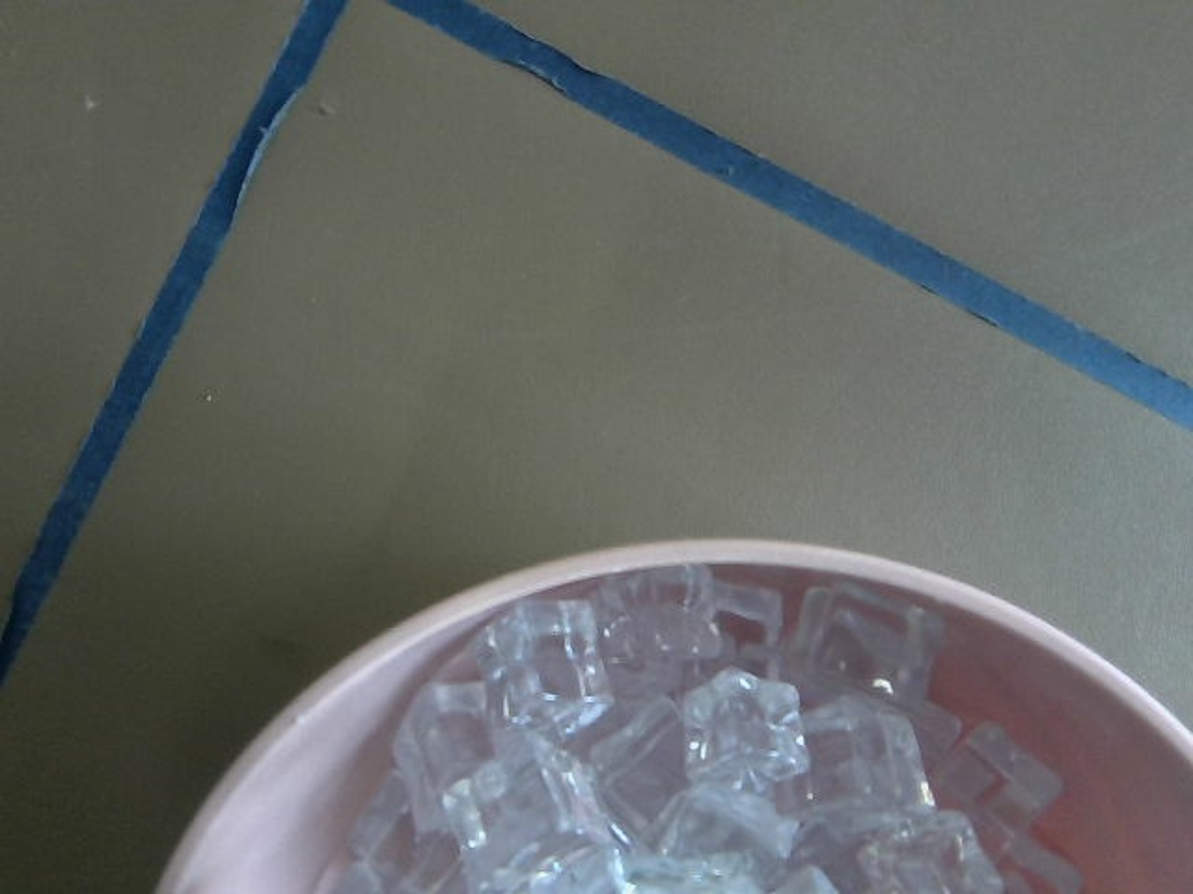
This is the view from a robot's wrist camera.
* **line length the pink bowl located at (x=267, y=833) to the ice located at (x=742, y=725):** 9.4 cm
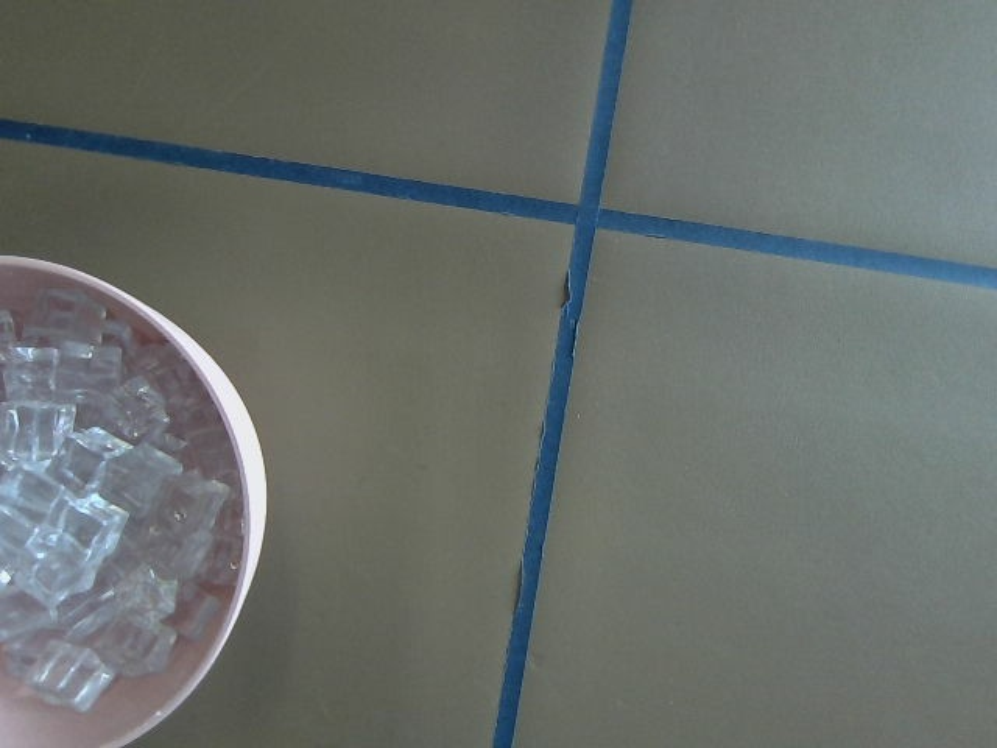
* **line length the ice located at (x=67, y=673) to the pink bowl located at (x=133, y=705):** 3.5 cm
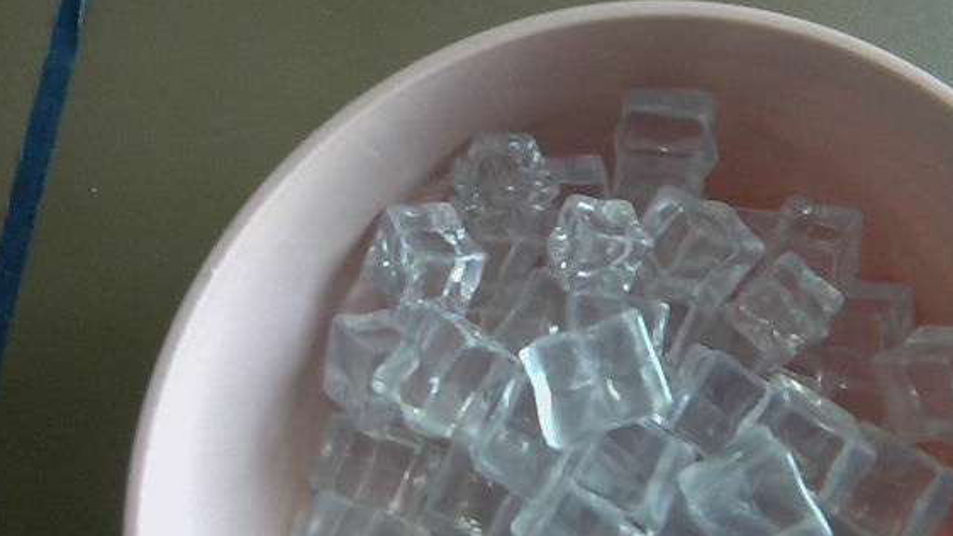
* **line length the pink bowl located at (x=831, y=119) to the ice located at (x=597, y=377):** 7.9 cm
